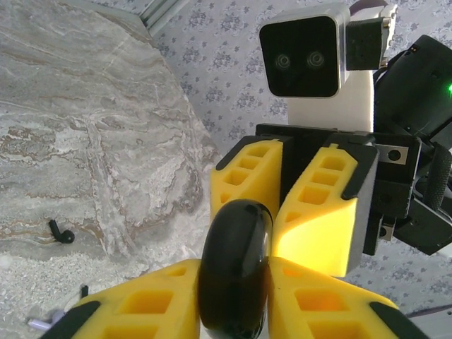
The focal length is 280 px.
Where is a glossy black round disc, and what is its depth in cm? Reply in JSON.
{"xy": [235, 268], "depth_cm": 7.6}
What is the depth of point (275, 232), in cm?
10.1
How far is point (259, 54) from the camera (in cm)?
65.4
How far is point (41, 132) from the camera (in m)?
0.333
